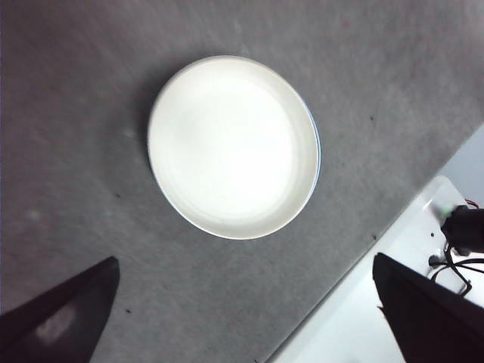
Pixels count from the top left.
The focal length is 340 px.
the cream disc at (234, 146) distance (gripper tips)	29.2 cm
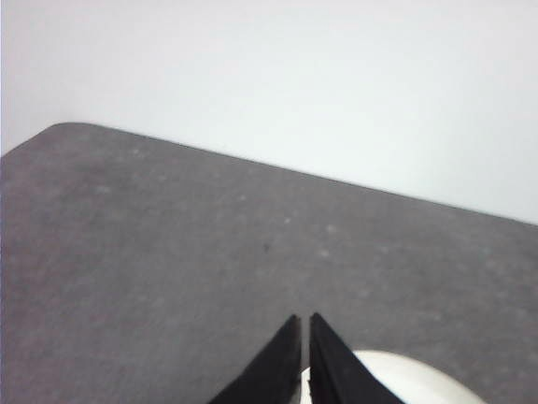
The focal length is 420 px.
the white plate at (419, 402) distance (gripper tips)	28.5 cm
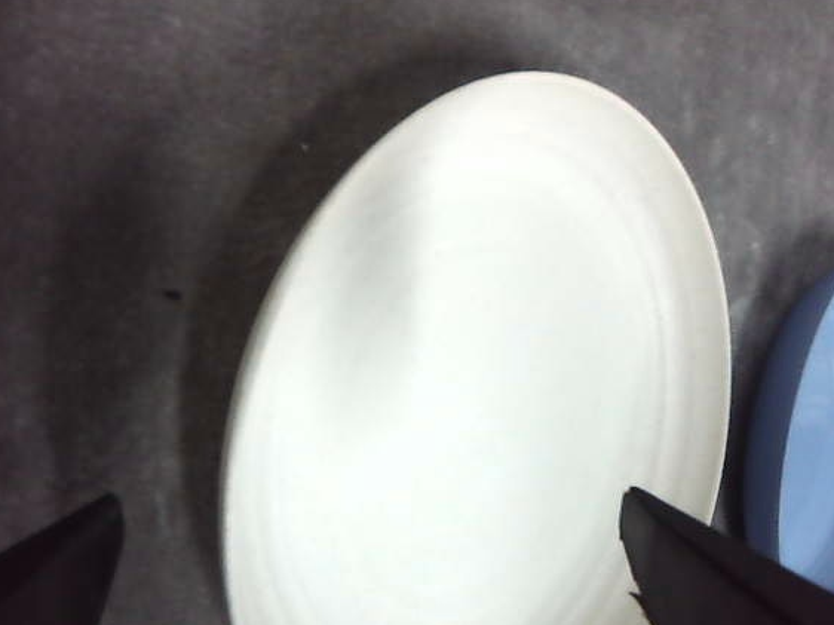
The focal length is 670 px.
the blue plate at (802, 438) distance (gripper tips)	31.3 cm
